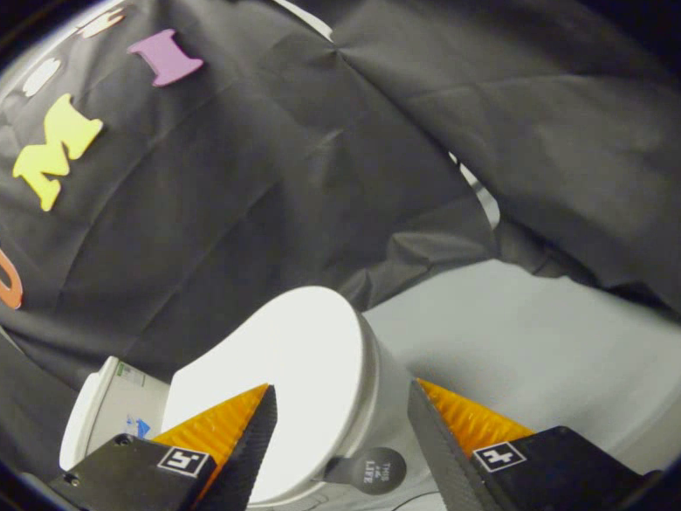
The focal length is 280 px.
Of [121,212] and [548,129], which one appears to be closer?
[548,129]

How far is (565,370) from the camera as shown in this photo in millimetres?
344

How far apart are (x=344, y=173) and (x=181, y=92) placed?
2.015 ft

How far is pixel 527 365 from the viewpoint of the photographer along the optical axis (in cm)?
40.9

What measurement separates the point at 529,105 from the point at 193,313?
3.823ft

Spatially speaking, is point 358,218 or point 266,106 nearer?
point 266,106

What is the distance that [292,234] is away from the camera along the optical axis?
91.6 centimetres

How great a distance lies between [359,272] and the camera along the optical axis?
1006mm

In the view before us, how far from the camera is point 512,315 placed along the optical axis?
0.534 meters

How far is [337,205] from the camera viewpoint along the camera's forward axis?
0.884 metres

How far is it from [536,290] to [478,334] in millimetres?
186

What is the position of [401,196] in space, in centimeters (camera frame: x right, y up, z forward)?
(18.6, 21.0, 84.2)

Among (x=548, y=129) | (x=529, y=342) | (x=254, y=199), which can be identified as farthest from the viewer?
(x=254, y=199)

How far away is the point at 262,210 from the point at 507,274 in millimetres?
746

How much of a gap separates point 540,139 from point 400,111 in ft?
1.400

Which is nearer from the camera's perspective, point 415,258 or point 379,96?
point 379,96

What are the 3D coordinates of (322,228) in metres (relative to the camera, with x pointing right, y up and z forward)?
(-0.059, 0.102, 0.919)

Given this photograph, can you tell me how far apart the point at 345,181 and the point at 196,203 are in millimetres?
466

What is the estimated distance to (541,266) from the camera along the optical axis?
56.6cm

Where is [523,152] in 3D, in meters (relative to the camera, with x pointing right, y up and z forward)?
(0.342, 0.233, 0.414)

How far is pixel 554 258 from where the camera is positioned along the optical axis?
0.534 m

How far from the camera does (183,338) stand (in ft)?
3.091

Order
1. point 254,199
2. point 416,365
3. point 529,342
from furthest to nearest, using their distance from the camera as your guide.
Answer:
point 254,199, point 416,365, point 529,342
